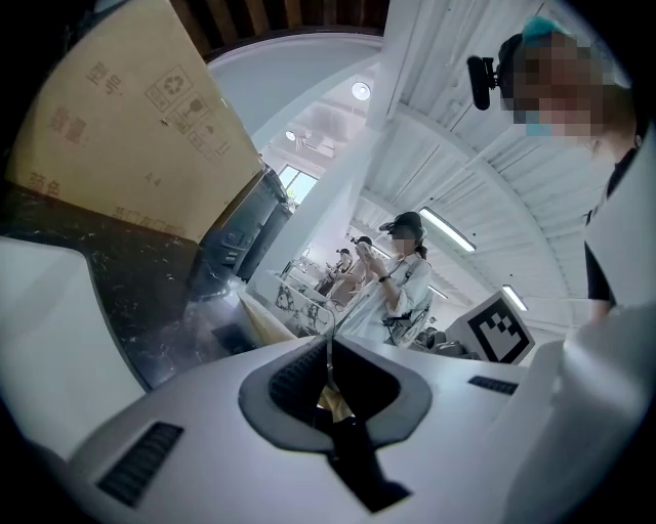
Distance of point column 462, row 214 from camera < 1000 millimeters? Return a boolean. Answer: False
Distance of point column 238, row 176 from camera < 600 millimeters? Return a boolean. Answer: True
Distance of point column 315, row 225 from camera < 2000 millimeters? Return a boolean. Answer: True
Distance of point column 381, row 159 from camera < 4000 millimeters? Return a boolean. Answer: True
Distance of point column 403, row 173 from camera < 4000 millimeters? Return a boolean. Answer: True
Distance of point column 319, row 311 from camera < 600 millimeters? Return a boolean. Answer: False
